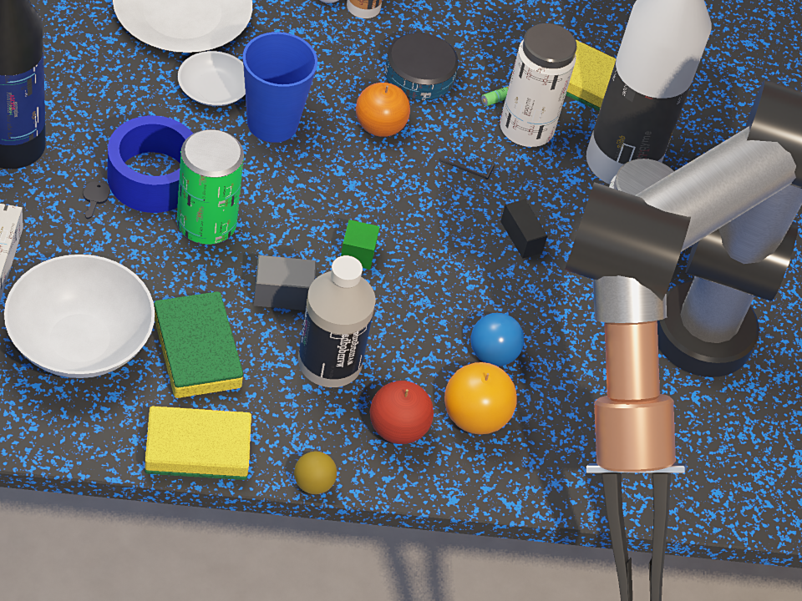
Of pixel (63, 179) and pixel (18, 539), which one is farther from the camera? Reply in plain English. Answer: Pixel (18, 539) is further.
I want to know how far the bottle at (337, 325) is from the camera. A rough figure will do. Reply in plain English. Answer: The depth is 6 feet.
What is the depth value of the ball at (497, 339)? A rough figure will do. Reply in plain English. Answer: Close to 6 feet.
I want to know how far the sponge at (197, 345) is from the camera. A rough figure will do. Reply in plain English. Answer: Close to 6 feet.
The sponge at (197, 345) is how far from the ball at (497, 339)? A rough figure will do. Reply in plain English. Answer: That's roughly 1 foot.
